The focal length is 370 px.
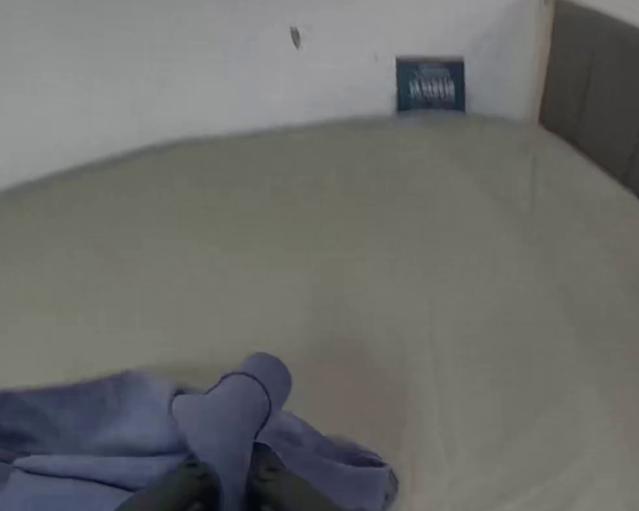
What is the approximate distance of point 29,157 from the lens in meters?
0.723

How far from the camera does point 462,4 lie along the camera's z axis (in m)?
0.687

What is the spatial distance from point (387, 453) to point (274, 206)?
377 mm

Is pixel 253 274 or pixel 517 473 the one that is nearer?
pixel 517 473

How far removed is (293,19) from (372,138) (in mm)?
298

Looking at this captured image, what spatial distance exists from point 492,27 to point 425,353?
789 millimetres

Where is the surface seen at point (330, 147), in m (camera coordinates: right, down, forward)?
(0.026, -0.202, 0.685)

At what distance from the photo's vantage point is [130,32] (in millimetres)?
618

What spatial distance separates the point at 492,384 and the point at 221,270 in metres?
0.333

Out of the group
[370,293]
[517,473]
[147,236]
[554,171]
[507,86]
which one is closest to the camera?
[517,473]

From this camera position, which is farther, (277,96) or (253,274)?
(277,96)

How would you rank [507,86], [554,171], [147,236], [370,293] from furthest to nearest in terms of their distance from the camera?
[507,86] → [554,171] → [147,236] → [370,293]

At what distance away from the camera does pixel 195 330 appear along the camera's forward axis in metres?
0.380

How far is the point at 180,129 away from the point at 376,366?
69.0cm

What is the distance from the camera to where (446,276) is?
42.8 centimetres

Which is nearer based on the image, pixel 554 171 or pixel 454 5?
pixel 554 171

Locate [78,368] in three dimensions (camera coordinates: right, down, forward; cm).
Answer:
(-26.2, 12.5, 33.5)

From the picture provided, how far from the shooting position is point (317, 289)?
1.374 feet

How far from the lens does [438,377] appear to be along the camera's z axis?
0.333 meters

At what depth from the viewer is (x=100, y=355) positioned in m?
0.350

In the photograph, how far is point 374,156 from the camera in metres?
0.651

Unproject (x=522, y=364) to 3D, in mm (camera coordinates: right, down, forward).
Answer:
(210, 103, 337)

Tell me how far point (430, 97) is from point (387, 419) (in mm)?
761
